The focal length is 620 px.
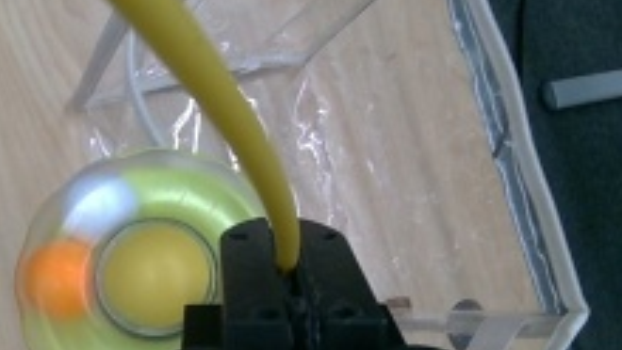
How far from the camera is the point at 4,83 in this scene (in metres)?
0.420

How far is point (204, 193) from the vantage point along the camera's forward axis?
0.181 metres

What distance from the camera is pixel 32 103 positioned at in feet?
1.400

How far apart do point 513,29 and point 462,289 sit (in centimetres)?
124.9

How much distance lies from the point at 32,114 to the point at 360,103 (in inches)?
10.82

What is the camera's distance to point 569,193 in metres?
1.648

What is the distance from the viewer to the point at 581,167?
1680 millimetres

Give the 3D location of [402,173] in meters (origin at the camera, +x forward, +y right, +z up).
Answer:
(0.563, 0.079, 0.000)

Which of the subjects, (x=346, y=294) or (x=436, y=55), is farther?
(x=436, y=55)

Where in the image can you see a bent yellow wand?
[196,57]

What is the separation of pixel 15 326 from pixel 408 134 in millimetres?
366

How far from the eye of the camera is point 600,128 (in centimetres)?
173.9

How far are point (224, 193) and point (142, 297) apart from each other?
40 millimetres

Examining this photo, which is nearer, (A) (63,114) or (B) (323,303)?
(B) (323,303)

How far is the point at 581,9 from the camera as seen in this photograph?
1.791m

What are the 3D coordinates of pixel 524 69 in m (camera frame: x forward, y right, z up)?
(1.660, 0.528, 0.262)

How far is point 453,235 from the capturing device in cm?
57.6

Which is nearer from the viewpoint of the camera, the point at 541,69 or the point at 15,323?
the point at 15,323
